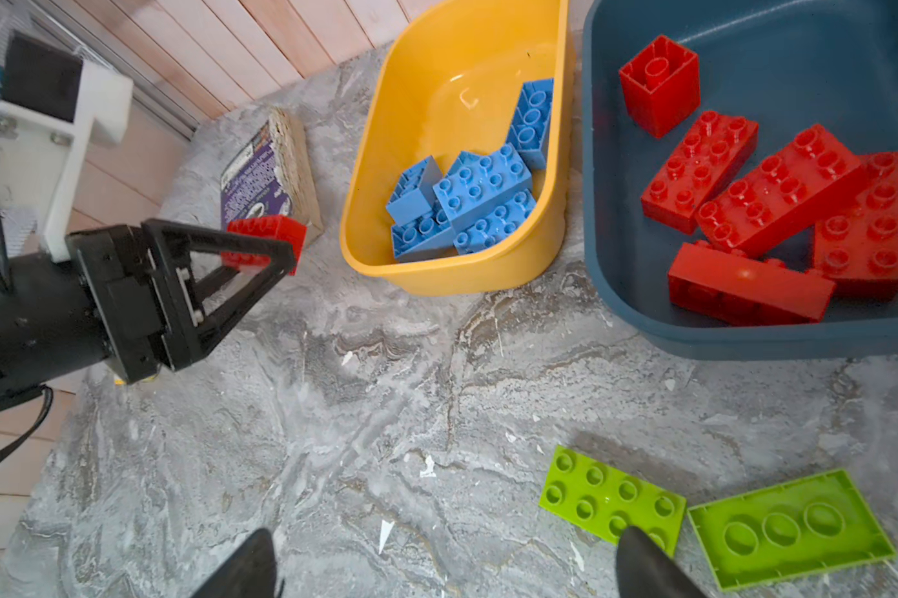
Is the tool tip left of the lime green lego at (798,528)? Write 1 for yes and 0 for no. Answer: 1
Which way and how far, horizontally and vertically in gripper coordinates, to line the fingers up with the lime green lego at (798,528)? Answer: right: 14.9 centimetres and down: 7.1 centimetres
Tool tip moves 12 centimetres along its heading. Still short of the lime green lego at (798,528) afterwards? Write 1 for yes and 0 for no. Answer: 0
